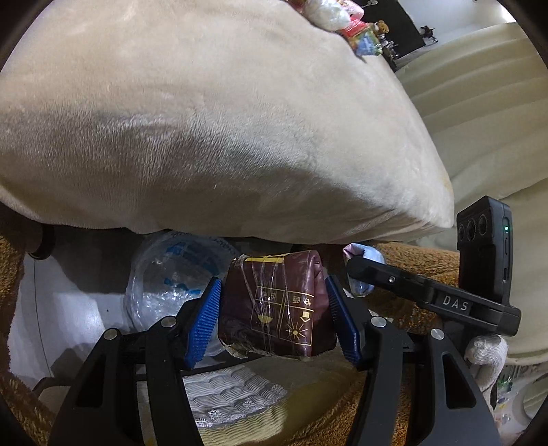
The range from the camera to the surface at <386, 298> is 12.9 inches.
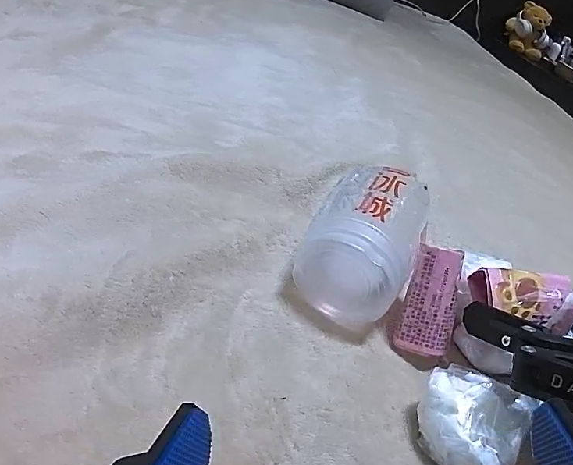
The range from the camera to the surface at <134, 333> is 8.6 inches.
